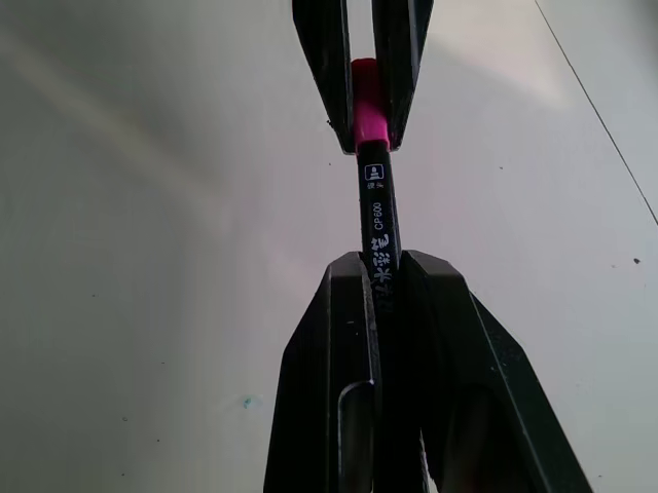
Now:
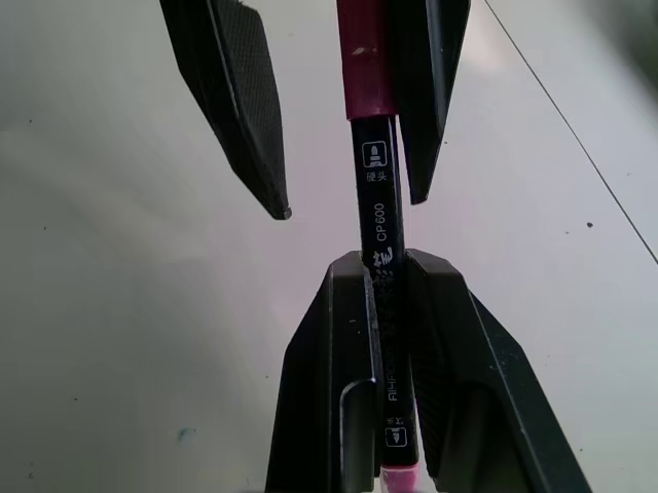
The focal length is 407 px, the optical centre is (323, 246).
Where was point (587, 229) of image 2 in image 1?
[633, 265]
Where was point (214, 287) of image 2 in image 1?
[274, 279]
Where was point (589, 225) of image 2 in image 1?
[636, 261]
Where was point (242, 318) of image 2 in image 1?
[297, 310]
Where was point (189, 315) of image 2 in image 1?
[251, 302]
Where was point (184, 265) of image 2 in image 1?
[250, 258]
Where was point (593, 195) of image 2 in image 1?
[641, 229]
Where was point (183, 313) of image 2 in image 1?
[246, 300]
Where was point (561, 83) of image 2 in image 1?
[619, 117]
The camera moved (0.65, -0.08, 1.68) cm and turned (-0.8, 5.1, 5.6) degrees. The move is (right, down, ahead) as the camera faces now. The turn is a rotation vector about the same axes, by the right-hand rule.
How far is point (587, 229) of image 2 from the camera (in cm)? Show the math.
Same point in image 1: (633, 265)
Lens distortion: small
Without the rotation = (633, 265) rotated by (0.8, -5.1, -5.6) degrees = (579, 232)
Parallax in x = 579 - 587 = -8 px, too small to triangulate
Depth ~ 18.3 cm
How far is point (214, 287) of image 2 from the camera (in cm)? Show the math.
Same point in image 1: (274, 279)
Lens distortion: small
Without the rotation = (274, 279) rotated by (0.8, -5.1, -5.6) degrees = (240, 280)
Parallax in x = 240 - 214 = 26 px
Pixels from centre = 240 - 323 = -83 px
Depth = (focal length * move right - pixels from centre * move ahead) / parallax = (407 * 0.65 - (-83) * 1.68) / 26 = (264.55 - (-139.44)) / 26 = 403.99 / 26 = 15.5 cm
